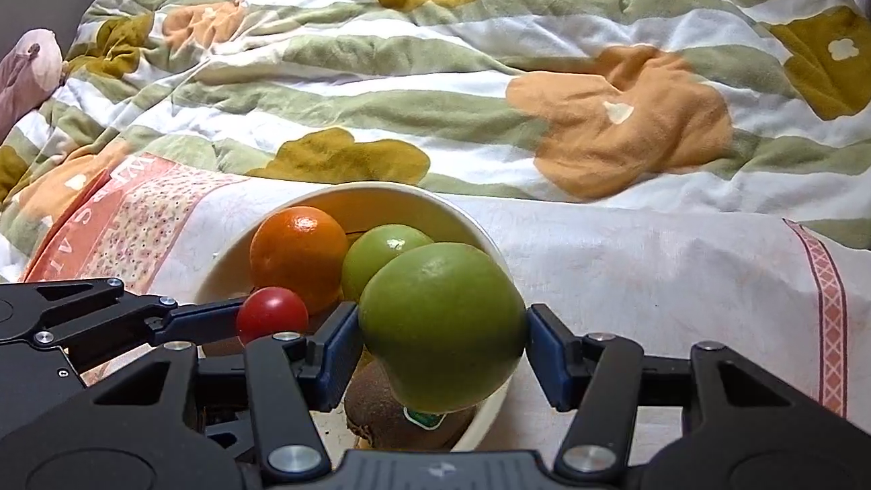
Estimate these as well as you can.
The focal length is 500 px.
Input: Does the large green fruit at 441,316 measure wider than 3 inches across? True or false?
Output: false
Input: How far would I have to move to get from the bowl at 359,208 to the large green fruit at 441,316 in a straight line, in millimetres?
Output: 193 millimetres
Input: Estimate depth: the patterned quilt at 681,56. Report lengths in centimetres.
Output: 59.3 centimetres
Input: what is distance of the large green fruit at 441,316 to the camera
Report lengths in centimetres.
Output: 12.0 centimetres
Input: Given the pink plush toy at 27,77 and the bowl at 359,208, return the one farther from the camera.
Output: the pink plush toy
